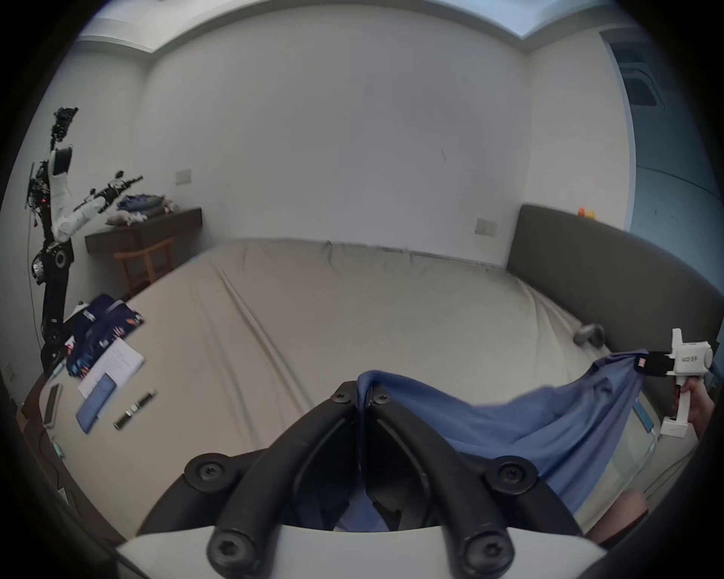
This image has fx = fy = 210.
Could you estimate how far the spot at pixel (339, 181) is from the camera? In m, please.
1.17 m
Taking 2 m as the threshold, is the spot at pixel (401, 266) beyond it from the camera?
no
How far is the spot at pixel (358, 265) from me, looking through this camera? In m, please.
1.02 m
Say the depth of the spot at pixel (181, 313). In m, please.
0.52 m
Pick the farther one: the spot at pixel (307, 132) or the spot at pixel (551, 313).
the spot at pixel (307, 132)
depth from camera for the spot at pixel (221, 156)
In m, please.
1.04 m
